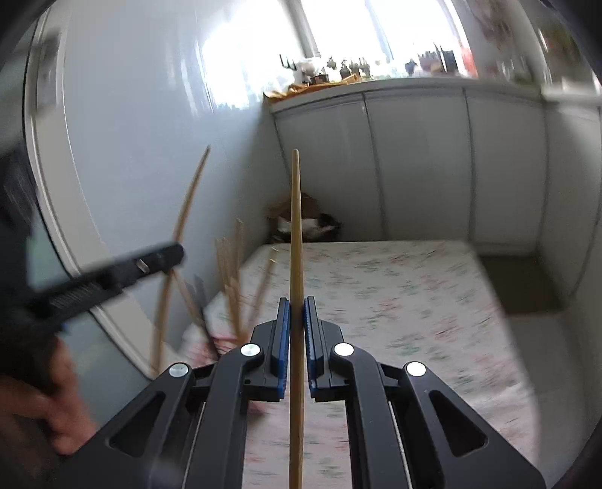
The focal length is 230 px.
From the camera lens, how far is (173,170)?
1.681ft

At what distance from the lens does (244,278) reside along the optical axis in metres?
0.574

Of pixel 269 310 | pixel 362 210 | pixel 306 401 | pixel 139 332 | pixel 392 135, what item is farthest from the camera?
pixel 362 210

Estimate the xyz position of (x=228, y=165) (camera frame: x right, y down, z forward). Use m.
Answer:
(-0.223, -0.271, 0.691)

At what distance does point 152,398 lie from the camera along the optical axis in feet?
0.158

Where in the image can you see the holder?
(229,345)

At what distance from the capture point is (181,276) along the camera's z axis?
54.9 cm

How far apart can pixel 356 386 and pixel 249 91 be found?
38.44 inches

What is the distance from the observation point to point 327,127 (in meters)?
0.830

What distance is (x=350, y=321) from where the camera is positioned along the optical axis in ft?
1.263

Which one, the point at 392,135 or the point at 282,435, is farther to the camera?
the point at 392,135

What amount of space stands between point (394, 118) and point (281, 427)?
940 mm

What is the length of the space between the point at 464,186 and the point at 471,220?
15.5 centimetres

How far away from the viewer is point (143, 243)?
0.450m

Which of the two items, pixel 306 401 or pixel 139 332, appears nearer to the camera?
pixel 306 401

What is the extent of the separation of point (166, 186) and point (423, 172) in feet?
2.833

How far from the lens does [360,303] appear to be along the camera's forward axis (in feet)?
1.357

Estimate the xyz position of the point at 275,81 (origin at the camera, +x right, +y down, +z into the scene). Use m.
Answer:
(-0.106, -0.809, 0.901)
